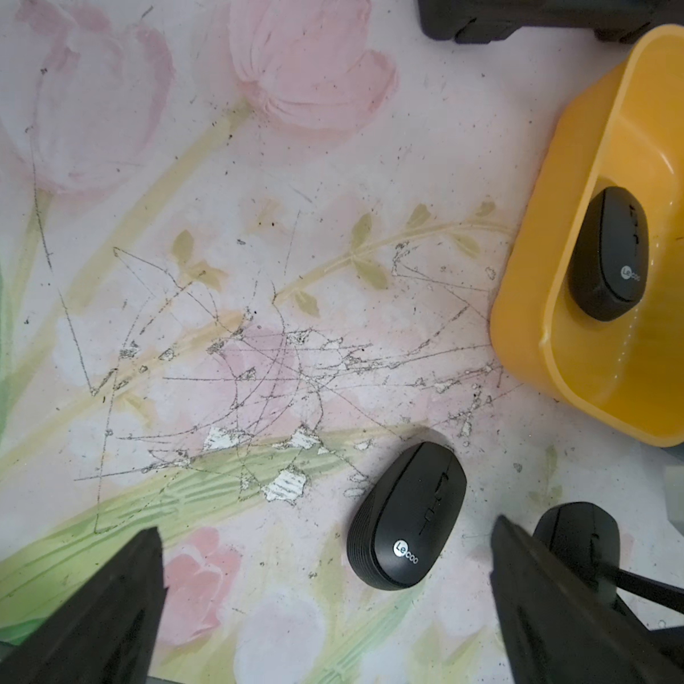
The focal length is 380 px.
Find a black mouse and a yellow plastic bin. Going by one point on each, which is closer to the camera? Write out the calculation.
Black mouse: pixel (403, 521), depth ~ 24.2 cm
Yellow plastic bin: pixel (666, 131), depth ~ 31.2 cm
Comparison: 24.2 < 31.2
Answer: black mouse
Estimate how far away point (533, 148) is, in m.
0.299
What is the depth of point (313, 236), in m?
0.251
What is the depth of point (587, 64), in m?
0.311
